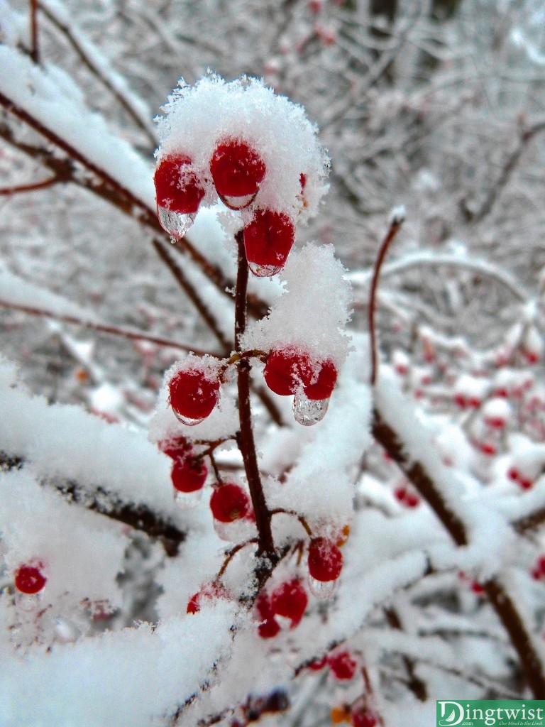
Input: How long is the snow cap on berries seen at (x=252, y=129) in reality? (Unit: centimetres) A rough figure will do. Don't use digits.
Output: three centimetres
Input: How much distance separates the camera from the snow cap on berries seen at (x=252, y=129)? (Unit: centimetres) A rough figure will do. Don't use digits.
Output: ten centimetres
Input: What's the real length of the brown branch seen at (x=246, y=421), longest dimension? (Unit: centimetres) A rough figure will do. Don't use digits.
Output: five centimetres
